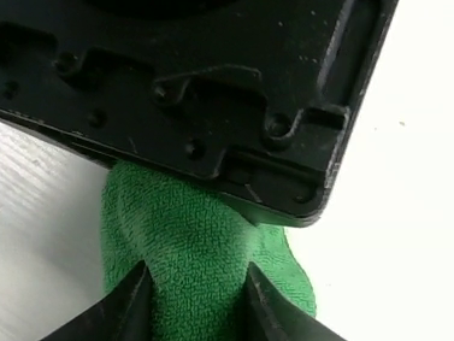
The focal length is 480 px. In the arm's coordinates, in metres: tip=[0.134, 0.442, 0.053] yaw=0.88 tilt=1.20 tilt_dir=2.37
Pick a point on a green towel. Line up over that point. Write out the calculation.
Green towel: at (196, 245)
Going straight down, the gripper lands at: (197, 274)
Gap right in the image ≈ -0.005 m
Gap up in the image ≈ 0.004 m
Image right, in the arm's axes = (cos(yaw), sin(yaw)) = (cos(0.88), sin(0.88)) = (0.637, 0.771)
Image up, in the arm's axes = (-sin(yaw), cos(yaw)) = (-0.771, 0.637)
Move = gap right * image right + gap up * image up = -0.005 * (0.637, 0.771) + 0.004 * (-0.771, 0.637) = (-0.006, -0.001) m
New position = tip + move = (0.134, 0.442) + (-0.006, -0.001) = (0.128, 0.441) m
Distance to move = sqrt((-0.006)^2 + (-0.001)^2) = 0.006 m
Lined up already (within 0.02 m)? 0.006 < 0.02, so yes
